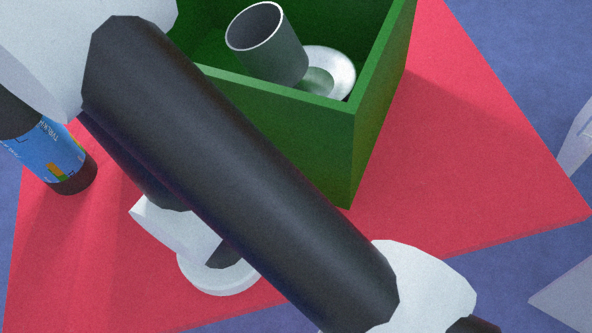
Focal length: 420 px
I need to know if the point at (205,124) is closer than 10 cm to the camera. Answer yes or no.
no
The mug near (272,53) closer than 100 cm to the lens? Answer yes or no.
yes
How far away from the viewer does the point at (315,24) sit? Round it.
~74 cm
Please determine how far apart the mug near (272,53) and the point at (233,96) are. Round it.
~11 cm
The point at (408,190) to the point at (205,124), how far? Round it.
~43 cm
depth from camera for the point at (246,141)
Round it.
~27 cm
The point at (408,190) vs the point at (233,96): is the first one nearer the camera? Answer yes or no.
no
